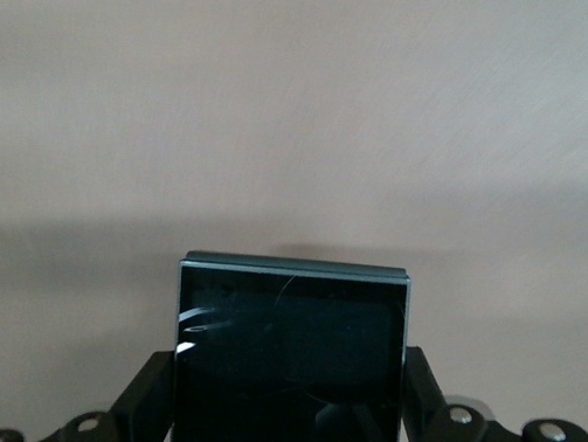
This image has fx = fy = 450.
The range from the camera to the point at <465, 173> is 19.1 cm.
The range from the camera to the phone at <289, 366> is 14.0 cm.
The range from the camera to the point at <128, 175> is 20.0 cm.
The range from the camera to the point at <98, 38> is 19.6 cm.
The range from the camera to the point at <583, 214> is 18.9 cm.
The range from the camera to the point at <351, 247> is 19.7 cm.
